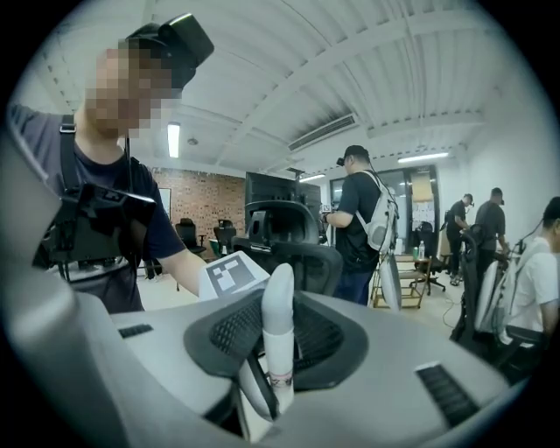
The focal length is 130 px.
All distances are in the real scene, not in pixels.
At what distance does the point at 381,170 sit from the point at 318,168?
2021 millimetres

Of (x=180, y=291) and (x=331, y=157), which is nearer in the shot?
(x=180, y=291)

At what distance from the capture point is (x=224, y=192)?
11.664 ft

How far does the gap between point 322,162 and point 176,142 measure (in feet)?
11.74

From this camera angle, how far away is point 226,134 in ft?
7.53

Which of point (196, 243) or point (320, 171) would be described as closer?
point (196, 243)

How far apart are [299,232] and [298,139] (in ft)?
8.02

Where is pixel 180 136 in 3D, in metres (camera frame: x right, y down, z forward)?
(-2.022, -1.767, 2.048)

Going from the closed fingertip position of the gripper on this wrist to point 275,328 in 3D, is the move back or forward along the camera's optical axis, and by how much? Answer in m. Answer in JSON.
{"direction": "back", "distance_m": 0.022}

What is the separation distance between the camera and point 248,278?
6.31 inches

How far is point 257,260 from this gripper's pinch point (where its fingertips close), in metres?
0.48

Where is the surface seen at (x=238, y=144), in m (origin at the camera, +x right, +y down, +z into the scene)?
(-0.924, -1.755, 2.682)

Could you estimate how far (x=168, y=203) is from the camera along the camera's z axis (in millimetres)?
1883

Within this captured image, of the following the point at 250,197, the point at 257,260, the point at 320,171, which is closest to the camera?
the point at 257,260

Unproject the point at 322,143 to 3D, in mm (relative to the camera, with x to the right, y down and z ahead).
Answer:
(821, -1498, 2220)

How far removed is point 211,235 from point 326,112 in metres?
3.79

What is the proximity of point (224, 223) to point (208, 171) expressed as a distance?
190.1cm

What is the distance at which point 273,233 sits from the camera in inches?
19.83

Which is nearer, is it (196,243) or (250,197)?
(250,197)

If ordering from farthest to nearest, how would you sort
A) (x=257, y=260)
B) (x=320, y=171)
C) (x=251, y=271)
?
(x=320, y=171), (x=257, y=260), (x=251, y=271)

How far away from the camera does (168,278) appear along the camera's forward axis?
2.11 m

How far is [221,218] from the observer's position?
3530 millimetres

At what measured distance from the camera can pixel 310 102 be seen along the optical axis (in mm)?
1569

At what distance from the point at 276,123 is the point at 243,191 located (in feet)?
7.48

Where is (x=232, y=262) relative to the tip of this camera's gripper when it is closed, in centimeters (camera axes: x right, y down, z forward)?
(-6.1, 0.5, 7.5)

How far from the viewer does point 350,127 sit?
1656 millimetres

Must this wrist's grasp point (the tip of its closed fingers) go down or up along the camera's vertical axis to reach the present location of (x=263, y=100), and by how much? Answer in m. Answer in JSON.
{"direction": "up", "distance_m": 1.832}
